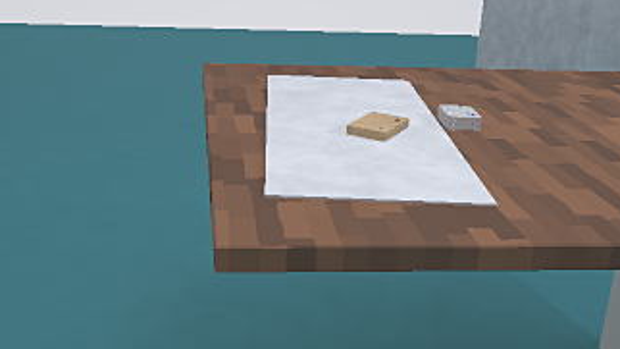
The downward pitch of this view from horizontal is 20°.
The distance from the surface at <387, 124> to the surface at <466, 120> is 12 centimeters.
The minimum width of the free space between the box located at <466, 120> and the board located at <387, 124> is 5 centimeters.
